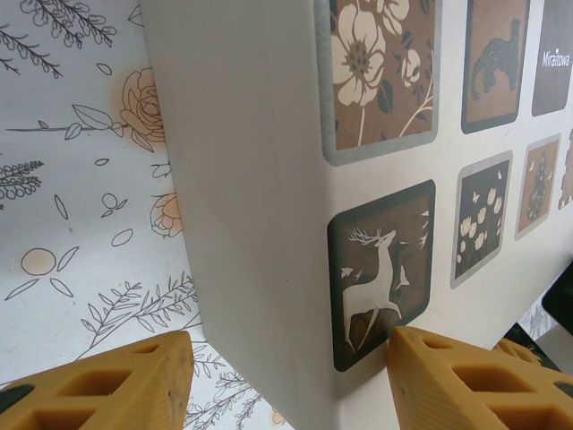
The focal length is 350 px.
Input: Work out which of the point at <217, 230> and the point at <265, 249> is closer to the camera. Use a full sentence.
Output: Of the two, the point at <217, 230> and the point at <265, 249>, the one nearest the camera is the point at <265, 249>.
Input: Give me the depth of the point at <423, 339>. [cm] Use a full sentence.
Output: The point at <423, 339> lies at roughly 8.2 cm from the camera.
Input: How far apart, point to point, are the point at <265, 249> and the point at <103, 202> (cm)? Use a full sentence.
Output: In the real scene, the point at <265, 249> and the point at <103, 202> are separated by 6.6 cm, point to point.
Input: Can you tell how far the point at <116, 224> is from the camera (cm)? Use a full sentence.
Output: The point at <116, 224> lies at roughly 12.5 cm from the camera.
